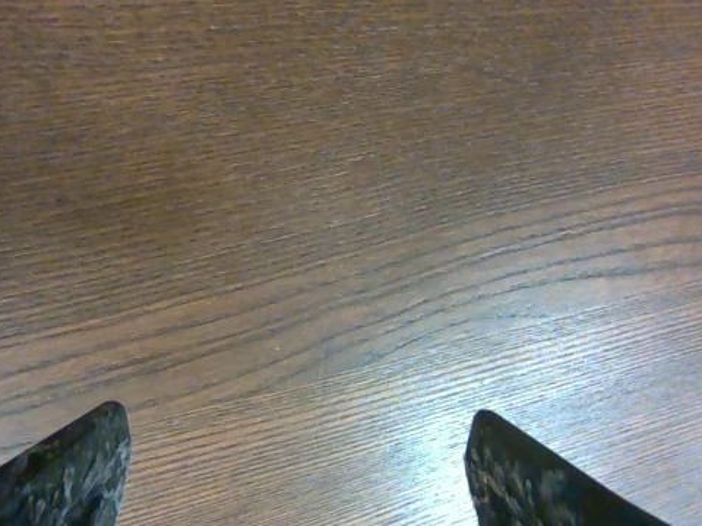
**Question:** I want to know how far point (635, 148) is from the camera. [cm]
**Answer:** ~19.2 cm

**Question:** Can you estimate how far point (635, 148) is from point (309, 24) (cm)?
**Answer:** ~13.5 cm

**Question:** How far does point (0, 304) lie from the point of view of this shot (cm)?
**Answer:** ~11.8 cm

